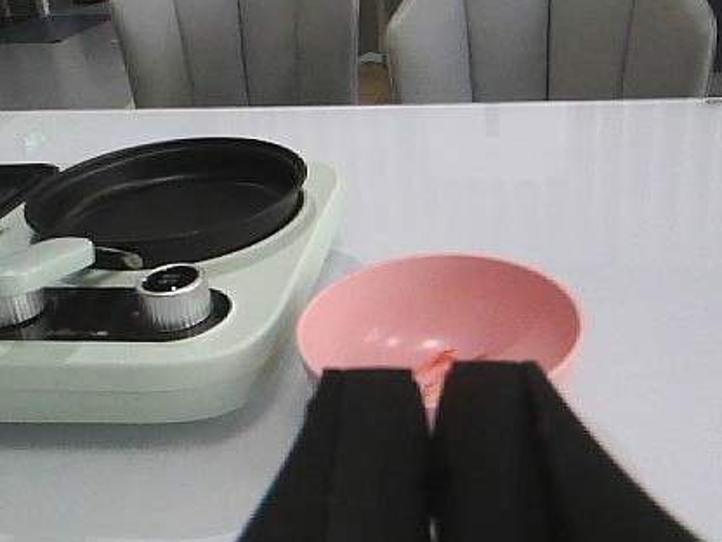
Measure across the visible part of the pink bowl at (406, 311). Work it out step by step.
True size: about 13.3 cm
Opposite edges: (301, 353), (576, 304)
Apparent size = sqrt((576 - 301)^2 + (353 - 304)^2) = 279 px
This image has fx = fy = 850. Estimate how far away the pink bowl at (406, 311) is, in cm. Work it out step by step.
Distance = focal length * true size / apparent size = 850 * 13.3 / 279 = 40.5 cm
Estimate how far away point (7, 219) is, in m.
0.529
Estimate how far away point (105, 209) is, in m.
0.542
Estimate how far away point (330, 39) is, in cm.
172.6
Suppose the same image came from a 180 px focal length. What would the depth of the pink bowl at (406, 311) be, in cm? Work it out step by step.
Distance = focal length * true size / apparent size = 180 * 13.3 / 279 = 8.6 cm
